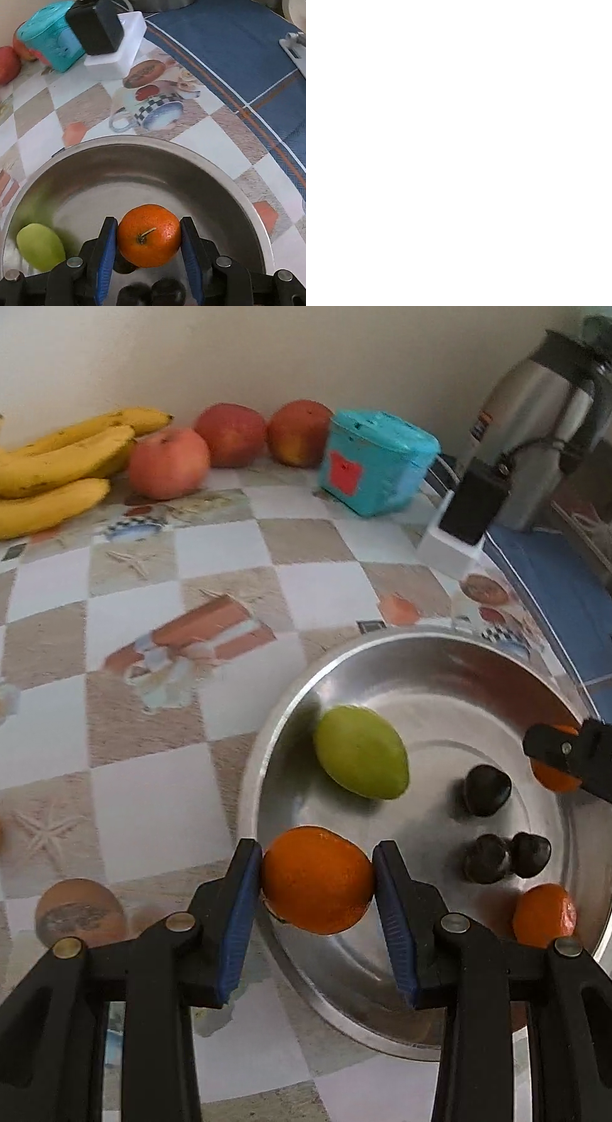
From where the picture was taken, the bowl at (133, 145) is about 15.6 cm away.
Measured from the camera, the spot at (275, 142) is 16.2 cm away.
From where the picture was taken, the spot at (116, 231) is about 10.9 cm away.
